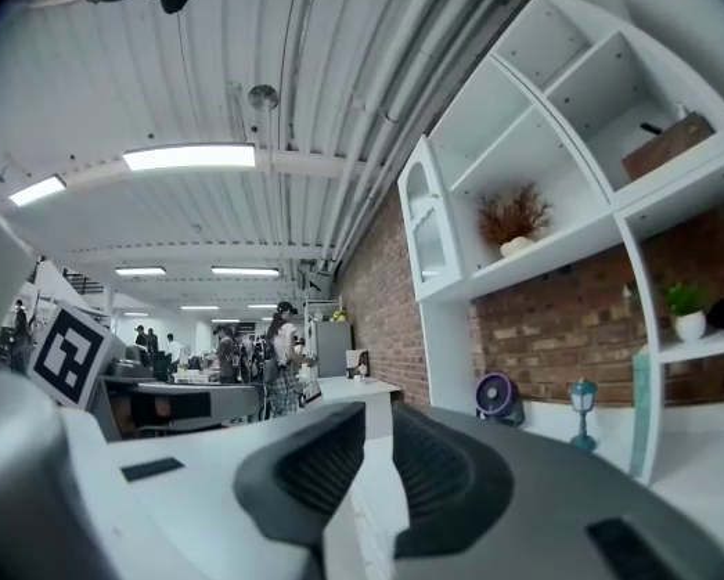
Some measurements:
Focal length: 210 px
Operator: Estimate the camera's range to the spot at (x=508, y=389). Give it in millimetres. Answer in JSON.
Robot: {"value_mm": 550}
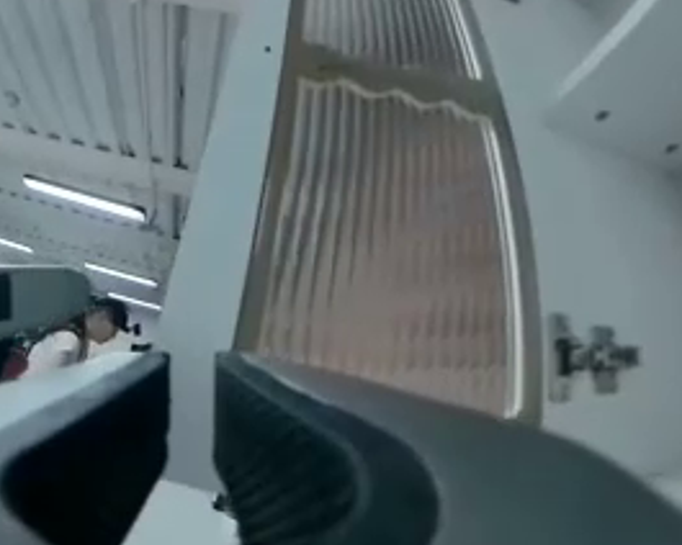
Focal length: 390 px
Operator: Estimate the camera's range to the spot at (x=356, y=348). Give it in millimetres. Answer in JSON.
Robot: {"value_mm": 250}
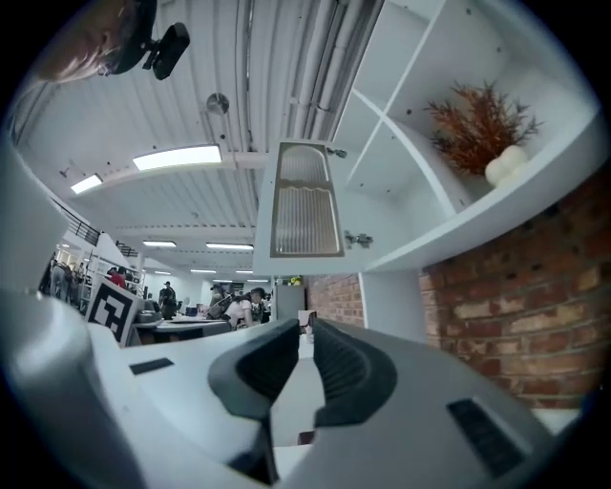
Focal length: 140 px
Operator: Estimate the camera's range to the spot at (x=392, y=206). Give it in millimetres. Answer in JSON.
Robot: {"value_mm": 516}
